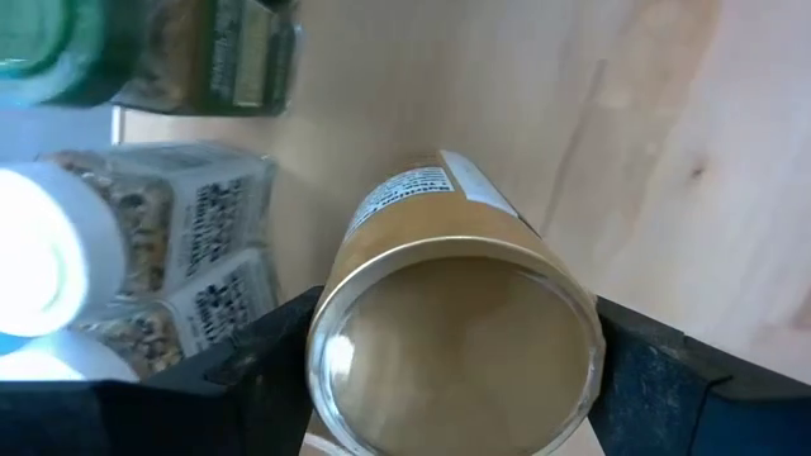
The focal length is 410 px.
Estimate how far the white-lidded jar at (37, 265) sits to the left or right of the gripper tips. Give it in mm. left: 96 millimeters
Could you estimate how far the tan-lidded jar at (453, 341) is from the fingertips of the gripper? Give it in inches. about 1.2 inches
